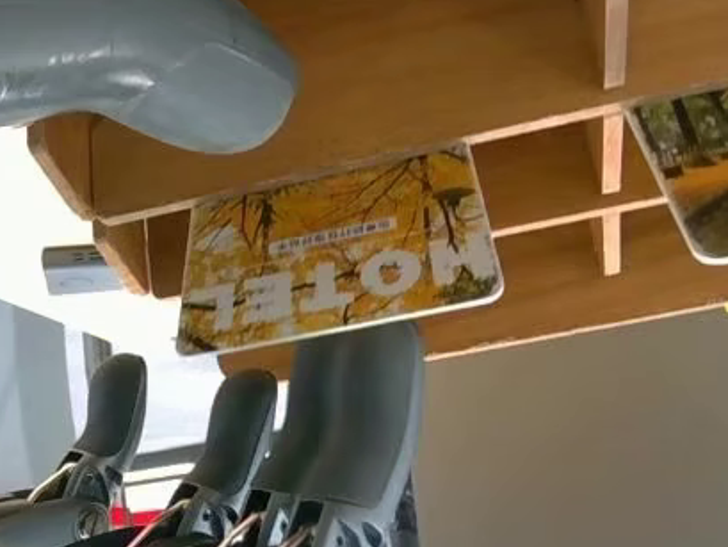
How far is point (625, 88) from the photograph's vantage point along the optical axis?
0.14 m

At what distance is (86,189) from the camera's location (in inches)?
6.04

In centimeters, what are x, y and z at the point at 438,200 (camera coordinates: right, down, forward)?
(1.3, -1.3, 14.0)

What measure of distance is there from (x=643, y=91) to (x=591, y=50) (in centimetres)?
1.3

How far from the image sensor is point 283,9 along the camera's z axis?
0.17 metres

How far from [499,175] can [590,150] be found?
0.063ft

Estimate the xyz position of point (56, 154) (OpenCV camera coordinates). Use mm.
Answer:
(-60, -23, 145)

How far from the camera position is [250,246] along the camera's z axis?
14.2 cm

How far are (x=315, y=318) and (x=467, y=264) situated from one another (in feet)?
0.09

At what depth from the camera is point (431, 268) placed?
129 millimetres

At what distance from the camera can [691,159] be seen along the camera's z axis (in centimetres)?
13.5

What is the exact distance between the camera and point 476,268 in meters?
0.13

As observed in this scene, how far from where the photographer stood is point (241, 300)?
13.3 cm

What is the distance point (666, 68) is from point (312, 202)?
0.07 m

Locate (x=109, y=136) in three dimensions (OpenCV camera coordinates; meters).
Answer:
(-0.054, -0.029, 0.160)

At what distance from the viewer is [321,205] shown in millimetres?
146
